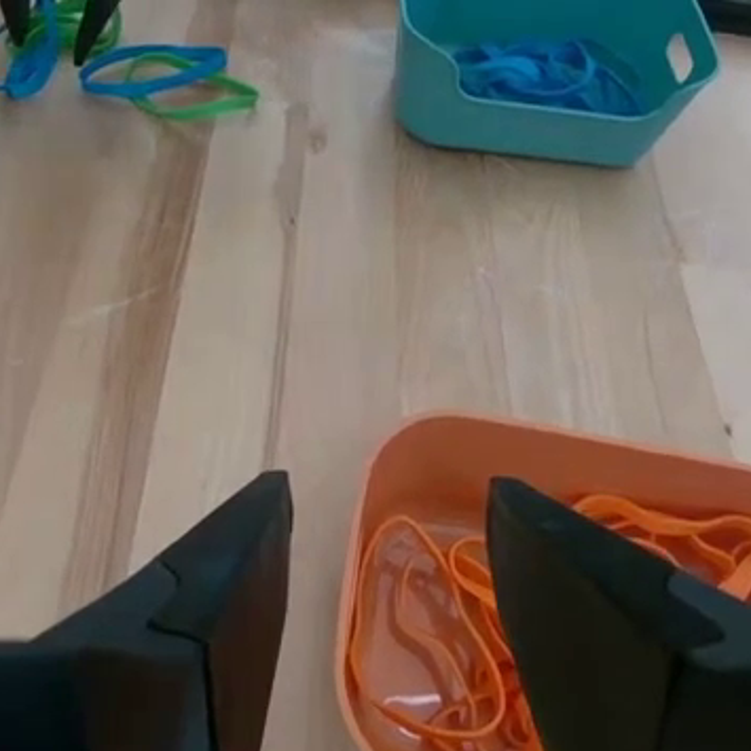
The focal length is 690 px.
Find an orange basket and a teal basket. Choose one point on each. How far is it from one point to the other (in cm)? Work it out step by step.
Orange basket: at (438, 462), depth: about 22.0 cm
Teal basket: at (646, 32), depth: about 37.1 cm
Difference across the image: about 25.7 cm
Depth difference = 37.1 - 22.0 = 15.1 cm
Distance = sqrt(difference across the image^2 + depth difference^2) = sqrt(25.7^2 + 15.1^2) = 29.8 cm
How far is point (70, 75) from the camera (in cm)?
35.6
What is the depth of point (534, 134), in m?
0.341
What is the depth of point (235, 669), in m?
0.065
